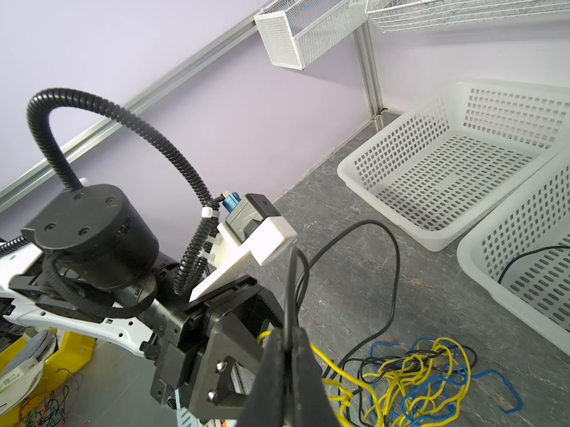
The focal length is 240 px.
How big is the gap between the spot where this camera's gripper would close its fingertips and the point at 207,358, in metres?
0.097

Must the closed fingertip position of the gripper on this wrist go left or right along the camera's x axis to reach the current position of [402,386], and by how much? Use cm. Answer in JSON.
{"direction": "right", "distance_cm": 15.6}

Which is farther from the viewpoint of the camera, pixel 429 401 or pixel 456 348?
pixel 456 348

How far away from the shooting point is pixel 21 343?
0.684 meters

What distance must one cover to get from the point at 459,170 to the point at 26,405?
1103 mm

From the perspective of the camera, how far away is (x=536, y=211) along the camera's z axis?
33.5cm

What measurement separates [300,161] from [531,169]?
1.756ft

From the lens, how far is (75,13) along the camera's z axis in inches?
16.35

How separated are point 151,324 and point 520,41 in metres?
0.688

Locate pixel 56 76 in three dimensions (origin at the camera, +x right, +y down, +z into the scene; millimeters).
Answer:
(-427, -239, 440)

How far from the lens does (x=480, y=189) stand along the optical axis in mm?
453

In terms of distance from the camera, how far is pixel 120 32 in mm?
451

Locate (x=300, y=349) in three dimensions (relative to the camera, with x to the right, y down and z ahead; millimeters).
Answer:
(5, 42, 80)

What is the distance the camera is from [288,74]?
0.633 metres

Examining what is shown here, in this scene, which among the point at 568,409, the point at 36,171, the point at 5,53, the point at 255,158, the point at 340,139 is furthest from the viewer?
the point at 340,139

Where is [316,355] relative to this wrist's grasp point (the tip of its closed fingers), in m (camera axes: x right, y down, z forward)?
(0.054, 0.175, 0.314)

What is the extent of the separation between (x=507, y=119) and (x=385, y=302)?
421 mm

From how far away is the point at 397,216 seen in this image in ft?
1.245

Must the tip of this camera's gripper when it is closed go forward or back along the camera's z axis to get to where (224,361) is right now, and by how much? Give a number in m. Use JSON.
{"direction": "forward", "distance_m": 0.074}

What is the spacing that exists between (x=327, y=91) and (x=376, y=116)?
20.8 centimetres

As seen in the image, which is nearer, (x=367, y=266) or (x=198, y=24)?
(x=367, y=266)

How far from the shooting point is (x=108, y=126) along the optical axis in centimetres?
49.3

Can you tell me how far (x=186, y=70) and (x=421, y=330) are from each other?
63.5 cm

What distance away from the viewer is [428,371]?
325 millimetres

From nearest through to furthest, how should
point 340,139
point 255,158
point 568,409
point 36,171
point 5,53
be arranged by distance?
1. point 568,409
2. point 5,53
3. point 36,171
4. point 255,158
5. point 340,139

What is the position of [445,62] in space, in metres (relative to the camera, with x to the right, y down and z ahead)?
(0.373, -0.331, 0.545)

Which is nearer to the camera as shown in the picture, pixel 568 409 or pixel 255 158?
pixel 568 409
